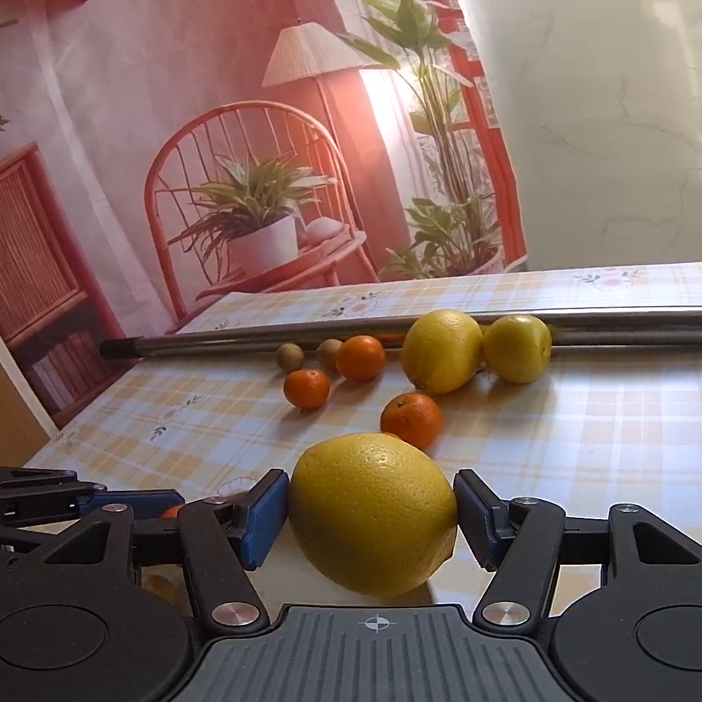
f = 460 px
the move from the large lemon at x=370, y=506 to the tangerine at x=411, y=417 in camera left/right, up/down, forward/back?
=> 2.4 centimetres to the right / 0.8 centimetres up / 15.4 centimetres forward
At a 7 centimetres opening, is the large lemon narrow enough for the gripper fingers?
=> yes
